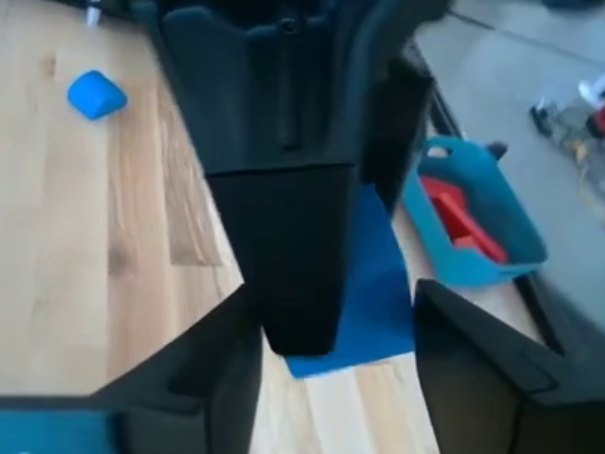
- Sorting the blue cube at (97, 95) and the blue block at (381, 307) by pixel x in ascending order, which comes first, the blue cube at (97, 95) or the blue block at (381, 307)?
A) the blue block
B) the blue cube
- B)
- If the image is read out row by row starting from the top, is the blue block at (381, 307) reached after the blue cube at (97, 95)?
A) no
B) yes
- B)
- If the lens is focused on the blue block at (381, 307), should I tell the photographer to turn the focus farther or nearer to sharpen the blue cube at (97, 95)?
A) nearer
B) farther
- B)
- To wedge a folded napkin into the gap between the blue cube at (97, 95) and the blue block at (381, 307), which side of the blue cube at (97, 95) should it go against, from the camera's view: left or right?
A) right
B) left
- A)
